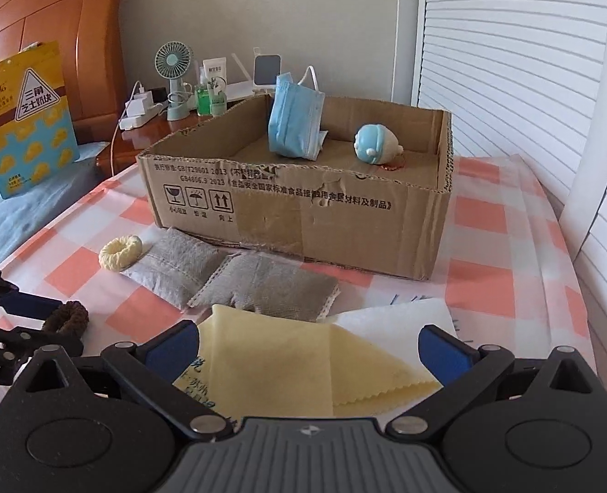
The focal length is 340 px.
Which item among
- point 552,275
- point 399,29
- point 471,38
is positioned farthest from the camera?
point 399,29

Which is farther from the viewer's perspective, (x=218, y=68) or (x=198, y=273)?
(x=218, y=68)

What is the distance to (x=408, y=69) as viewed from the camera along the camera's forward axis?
0.897 meters

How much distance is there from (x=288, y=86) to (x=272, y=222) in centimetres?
19.1

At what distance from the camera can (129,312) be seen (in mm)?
229

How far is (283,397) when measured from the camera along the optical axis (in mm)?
141

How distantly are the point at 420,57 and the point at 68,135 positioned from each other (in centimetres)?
96.0

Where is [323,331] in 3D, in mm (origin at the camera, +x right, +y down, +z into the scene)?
(10, 42, 163)

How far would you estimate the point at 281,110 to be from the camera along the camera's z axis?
0.365 metres

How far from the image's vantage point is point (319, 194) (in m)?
0.225

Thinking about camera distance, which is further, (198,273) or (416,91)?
(416,91)

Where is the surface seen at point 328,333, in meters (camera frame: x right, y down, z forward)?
(0.012, 0.043, 0.163)

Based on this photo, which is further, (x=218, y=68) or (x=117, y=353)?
(x=218, y=68)

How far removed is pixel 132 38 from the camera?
31.95 inches

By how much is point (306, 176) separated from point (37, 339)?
207 millimetres

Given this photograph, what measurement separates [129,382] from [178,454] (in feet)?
0.080

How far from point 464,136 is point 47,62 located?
941 millimetres

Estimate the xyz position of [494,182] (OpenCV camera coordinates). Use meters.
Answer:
(0.234, -0.079, 0.366)

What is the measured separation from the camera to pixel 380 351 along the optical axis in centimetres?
15.9

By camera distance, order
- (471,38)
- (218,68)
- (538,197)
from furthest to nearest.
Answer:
(218,68)
(471,38)
(538,197)

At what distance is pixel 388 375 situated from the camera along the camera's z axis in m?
0.149

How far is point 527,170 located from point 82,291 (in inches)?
21.78

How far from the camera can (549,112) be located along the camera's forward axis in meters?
0.355
